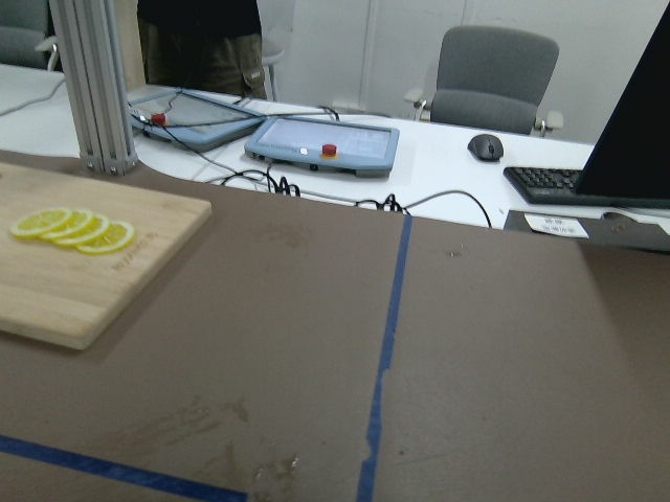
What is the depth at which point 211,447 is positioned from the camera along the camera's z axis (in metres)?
0.329

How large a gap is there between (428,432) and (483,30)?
6.037ft

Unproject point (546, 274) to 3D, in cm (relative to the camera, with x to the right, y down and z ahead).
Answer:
(23.1, 2.8, 53.1)

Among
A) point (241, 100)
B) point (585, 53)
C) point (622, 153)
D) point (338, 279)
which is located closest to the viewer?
point (338, 279)

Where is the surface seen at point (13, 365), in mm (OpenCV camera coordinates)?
(-249, 89, 371)

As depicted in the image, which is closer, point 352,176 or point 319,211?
point 319,211

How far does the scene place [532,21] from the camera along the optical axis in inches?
84.37

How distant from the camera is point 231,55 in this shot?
1.525 m

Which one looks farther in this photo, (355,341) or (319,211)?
(319,211)

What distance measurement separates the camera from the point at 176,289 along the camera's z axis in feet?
1.509

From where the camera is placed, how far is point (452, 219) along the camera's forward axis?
2.690 feet

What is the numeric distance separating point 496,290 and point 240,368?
0.897ft

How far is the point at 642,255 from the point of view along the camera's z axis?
0.578 m

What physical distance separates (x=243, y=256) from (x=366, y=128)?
25.52 inches

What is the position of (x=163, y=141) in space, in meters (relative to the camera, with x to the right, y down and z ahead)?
(-0.353, -0.221, 0.992)

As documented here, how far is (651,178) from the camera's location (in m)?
0.612

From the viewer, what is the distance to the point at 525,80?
1.865m

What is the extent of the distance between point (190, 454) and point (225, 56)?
56.32 inches

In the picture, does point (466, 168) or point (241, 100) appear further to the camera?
point (241, 100)

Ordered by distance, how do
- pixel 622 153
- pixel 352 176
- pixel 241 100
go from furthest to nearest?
pixel 241 100
pixel 352 176
pixel 622 153

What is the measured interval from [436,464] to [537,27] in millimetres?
2305

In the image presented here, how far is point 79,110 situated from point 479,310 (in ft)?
1.712

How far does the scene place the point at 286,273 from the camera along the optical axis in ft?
1.621
